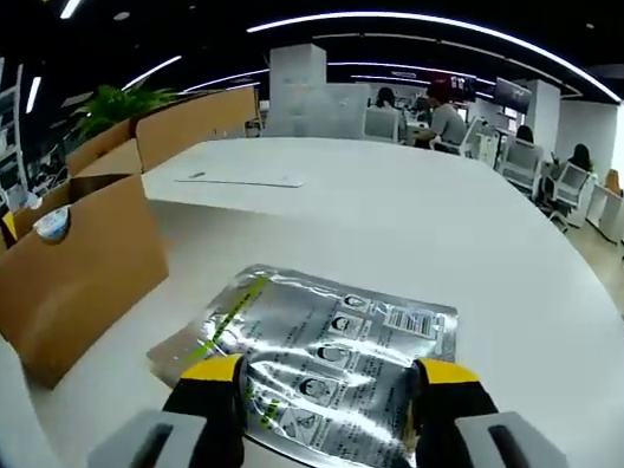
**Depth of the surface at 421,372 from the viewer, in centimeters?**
About 8.3 cm.

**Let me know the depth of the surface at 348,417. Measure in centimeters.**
About 8.7 cm.

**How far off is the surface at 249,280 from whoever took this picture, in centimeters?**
About 17.3 cm.

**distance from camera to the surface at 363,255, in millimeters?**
About 212 mm.

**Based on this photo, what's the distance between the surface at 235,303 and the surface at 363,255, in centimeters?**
About 11.5 cm.

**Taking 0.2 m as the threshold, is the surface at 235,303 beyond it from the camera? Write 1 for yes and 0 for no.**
0

